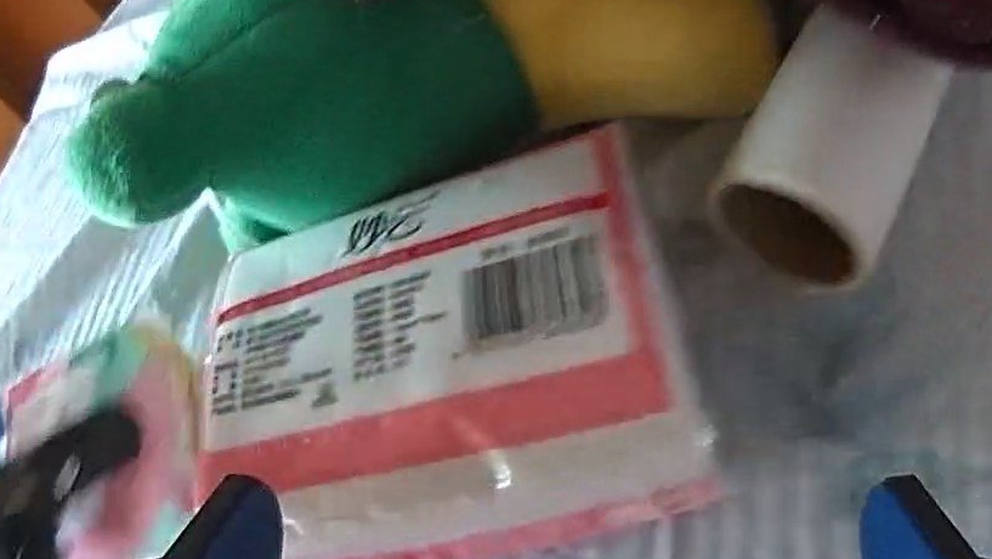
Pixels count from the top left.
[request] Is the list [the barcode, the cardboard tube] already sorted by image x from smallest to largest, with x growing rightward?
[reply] Yes.
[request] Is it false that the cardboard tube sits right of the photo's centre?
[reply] No.
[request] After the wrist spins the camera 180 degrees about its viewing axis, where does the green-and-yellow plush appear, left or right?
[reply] Right.
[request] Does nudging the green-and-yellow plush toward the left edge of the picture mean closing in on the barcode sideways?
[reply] No.
